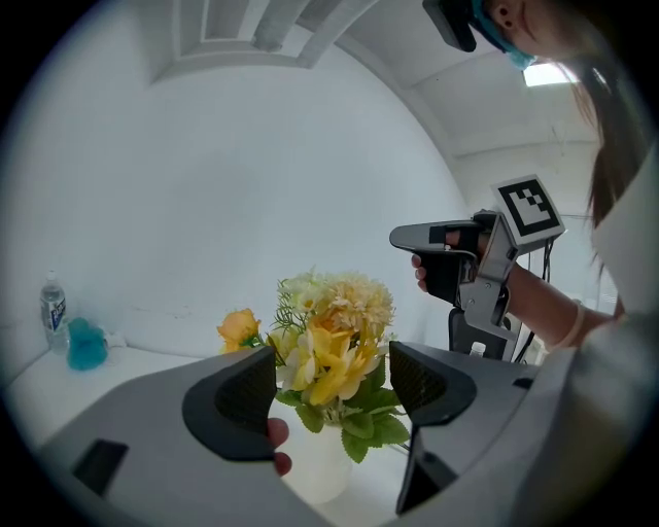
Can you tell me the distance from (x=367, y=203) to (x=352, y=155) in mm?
222

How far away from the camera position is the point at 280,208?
1.501 ft

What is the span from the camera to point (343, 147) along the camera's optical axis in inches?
22.29

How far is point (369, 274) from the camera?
697 mm

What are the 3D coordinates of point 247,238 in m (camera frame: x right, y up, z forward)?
(-0.243, 0.079, 0.413)

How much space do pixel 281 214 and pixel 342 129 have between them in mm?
497

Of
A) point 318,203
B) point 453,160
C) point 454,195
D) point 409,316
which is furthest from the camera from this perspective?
point 453,160

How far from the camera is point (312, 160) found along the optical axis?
19.61 inches

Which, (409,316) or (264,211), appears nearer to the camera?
(264,211)

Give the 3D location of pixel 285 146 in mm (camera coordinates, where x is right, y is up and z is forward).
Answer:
(-156, 404, 440)

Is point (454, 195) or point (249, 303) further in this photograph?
point (454, 195)

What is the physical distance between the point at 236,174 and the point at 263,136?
16.6 cm

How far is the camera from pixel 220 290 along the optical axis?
38.1 cm

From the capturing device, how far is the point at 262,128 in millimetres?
387

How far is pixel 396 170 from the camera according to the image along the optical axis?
2.545 ft

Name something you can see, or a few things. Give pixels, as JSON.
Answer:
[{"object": "vase", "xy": [308, 468]}]

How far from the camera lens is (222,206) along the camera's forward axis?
365mm

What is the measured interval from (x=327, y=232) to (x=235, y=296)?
14.74 inches
